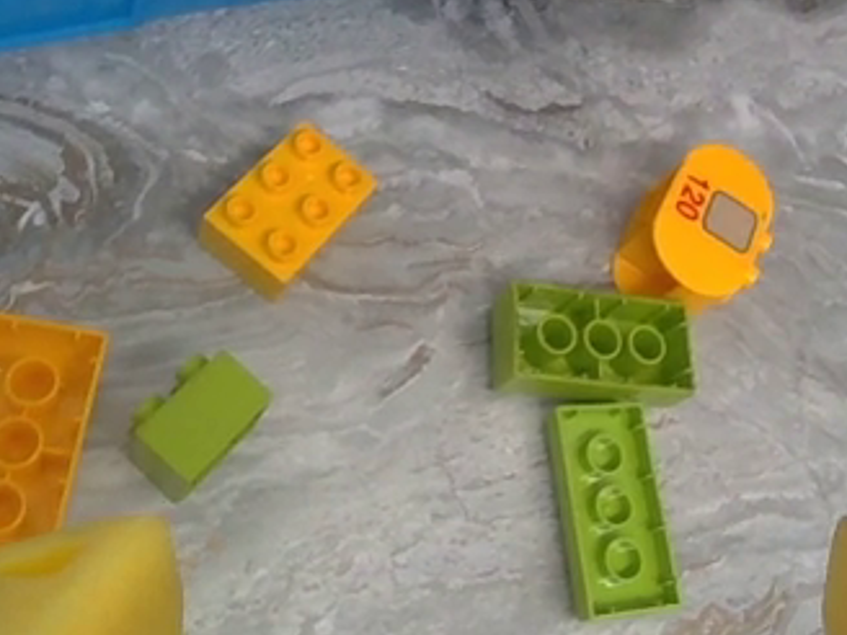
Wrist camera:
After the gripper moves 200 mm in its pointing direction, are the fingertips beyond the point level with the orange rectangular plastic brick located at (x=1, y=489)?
Yes
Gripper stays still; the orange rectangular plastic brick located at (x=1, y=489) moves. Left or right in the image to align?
Right
